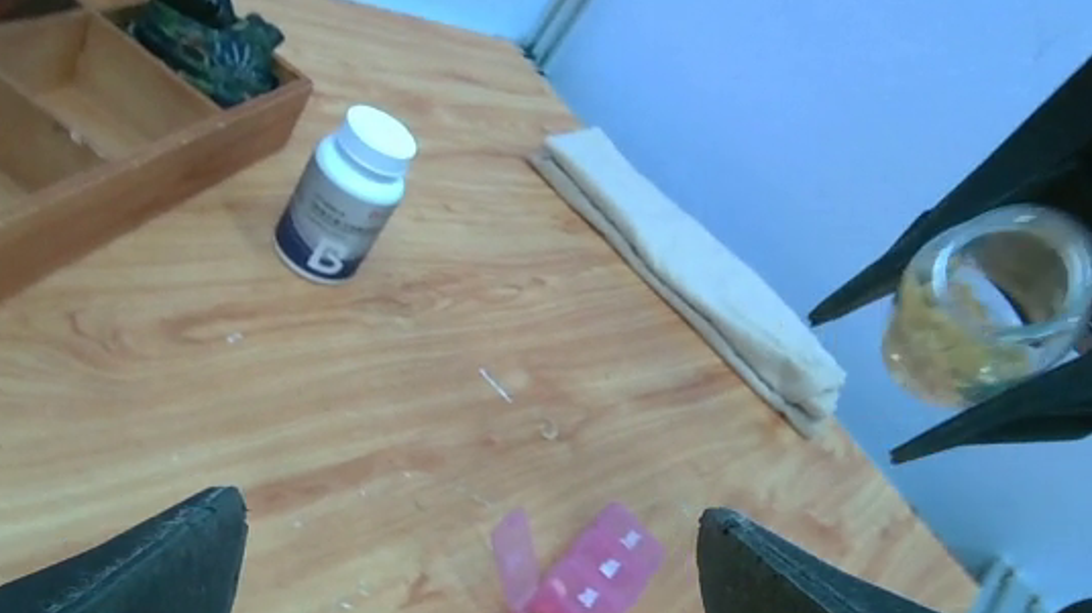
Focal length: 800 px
Question: What length does the white-capped bottle at 347,196 have, in centimeters?
Answer: 9.4 centimetres

Question: Can I get the width of the white-capped bottle at 347,196, in centimeters?
Answer: 4.8 centimetres

